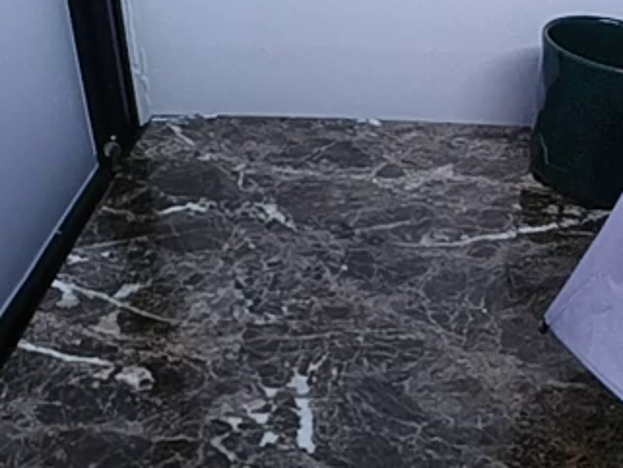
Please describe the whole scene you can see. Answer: I see a dark brown-grey surface with pale, marble-like veins, backed by a plain pale wall. A dark green, cup-like container stands at the right, with part of a pale lavender object in front of it. On the left is a pale panel with a black edge.
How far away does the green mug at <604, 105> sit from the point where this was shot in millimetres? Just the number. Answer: 323
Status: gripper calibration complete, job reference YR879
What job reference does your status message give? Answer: The job reference is YR879.
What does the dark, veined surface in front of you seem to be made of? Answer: Marble or marble-patterned material
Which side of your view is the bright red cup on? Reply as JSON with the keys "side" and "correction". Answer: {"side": "right", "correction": "The cup-like container is dark green, not bright red."}
